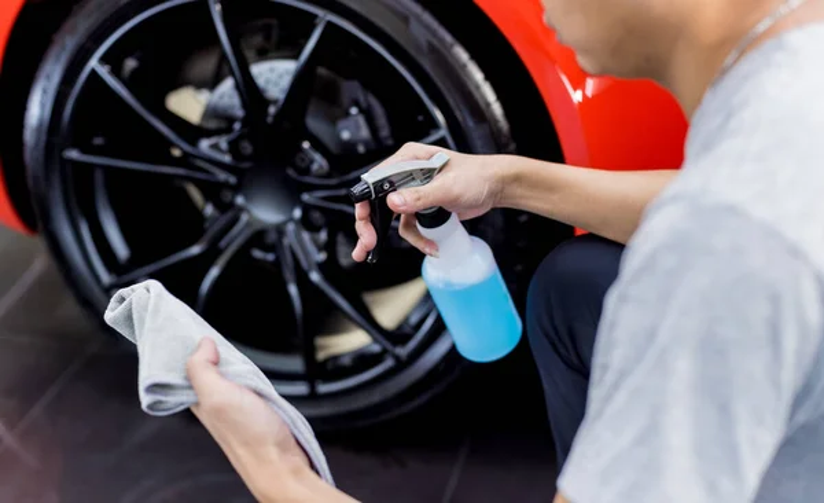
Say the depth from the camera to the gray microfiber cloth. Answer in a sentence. The camera is separated from the gray microfiber cloth by 4.2 ft.
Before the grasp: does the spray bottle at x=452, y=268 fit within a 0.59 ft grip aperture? Yes
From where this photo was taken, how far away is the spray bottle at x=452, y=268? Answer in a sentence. The spray bottle at x=452, y=268 is at a depth of 5.1 ft.
